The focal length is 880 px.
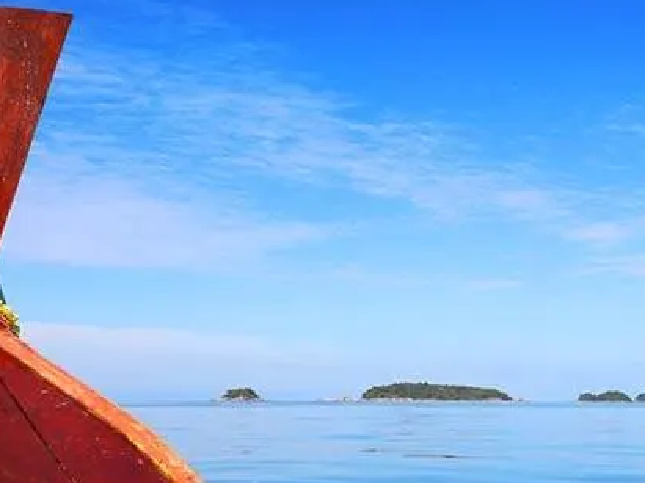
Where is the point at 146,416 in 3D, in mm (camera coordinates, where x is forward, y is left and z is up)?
(63306, 11739, -11966)

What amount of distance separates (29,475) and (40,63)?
3219 mm

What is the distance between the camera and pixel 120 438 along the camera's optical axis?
411 centimetres

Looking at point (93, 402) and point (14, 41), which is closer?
point (93, 402)

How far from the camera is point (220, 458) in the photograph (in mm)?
21277

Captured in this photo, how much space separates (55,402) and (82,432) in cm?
37

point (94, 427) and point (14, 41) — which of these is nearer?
point (94, 427)

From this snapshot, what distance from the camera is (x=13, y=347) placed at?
5047mm

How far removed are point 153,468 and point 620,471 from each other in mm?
15368

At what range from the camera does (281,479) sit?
16450 millimetres

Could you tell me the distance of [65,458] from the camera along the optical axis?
3.82 metres

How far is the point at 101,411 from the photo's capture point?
4.31 metres

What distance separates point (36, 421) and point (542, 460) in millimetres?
17550

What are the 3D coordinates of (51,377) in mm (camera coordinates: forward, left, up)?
(4651, 1321, -670)

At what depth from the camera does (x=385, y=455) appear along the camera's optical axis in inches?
873

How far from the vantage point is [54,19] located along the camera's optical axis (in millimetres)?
6046

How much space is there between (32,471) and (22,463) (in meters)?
0.08

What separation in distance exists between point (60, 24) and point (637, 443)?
82.1 feet

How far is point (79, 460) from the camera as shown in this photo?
3.83m

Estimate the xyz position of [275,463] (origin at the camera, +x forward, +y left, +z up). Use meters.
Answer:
(20.09, 0.97, -4.93)
